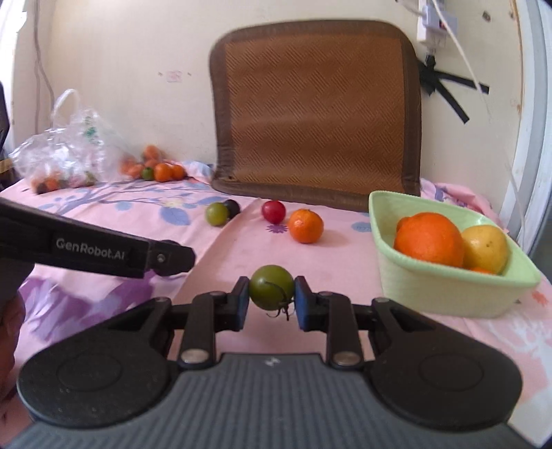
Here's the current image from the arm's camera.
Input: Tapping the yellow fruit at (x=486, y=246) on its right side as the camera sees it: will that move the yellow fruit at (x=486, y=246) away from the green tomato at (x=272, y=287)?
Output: no
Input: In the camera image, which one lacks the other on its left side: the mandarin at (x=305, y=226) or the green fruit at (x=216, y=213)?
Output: the green fruit
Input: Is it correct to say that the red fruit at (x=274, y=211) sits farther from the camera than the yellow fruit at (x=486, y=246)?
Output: yes
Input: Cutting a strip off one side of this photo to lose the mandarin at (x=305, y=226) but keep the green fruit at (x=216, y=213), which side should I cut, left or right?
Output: right
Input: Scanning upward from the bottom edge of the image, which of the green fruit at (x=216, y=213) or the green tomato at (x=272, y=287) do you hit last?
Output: the green fruit
